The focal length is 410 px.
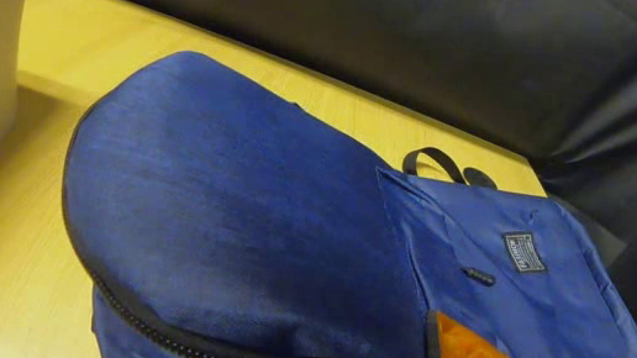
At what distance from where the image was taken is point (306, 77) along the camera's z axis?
569mm

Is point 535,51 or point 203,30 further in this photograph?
point 203,30

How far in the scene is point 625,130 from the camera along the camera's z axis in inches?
20.11

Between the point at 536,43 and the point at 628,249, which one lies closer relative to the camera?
the point at 536,43

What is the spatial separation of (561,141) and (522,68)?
0.591 ft

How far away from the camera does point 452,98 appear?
1.852ft

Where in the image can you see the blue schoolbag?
[251,214]

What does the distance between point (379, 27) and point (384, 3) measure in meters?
0.042

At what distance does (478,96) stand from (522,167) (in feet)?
0.573

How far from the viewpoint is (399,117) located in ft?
1.893

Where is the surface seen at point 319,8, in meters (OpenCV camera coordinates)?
(-0.010, -0.257, 0.494)

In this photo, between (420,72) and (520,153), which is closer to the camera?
(420,72)

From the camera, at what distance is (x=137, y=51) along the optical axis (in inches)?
18.00

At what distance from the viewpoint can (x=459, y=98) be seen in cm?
56.1

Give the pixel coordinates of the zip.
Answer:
(178, 338)

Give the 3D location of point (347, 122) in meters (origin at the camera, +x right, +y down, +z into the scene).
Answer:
(0.037, -0.084, 0.522)

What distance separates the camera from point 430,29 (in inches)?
19.02

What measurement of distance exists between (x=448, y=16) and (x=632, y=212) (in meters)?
0.537

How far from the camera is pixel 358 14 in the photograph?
0.490 meters
